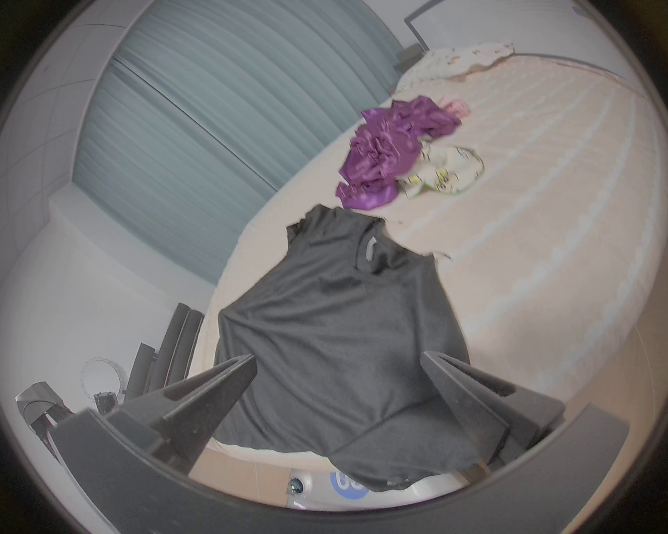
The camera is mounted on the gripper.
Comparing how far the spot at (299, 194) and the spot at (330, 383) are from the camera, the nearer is the spot at (330, 383).
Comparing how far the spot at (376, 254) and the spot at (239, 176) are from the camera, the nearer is the spot at (376, 254).
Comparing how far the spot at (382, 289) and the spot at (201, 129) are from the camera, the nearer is the spot at (382, 289).
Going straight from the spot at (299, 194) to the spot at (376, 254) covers 66.0cm.
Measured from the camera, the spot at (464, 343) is 12.8cm away.
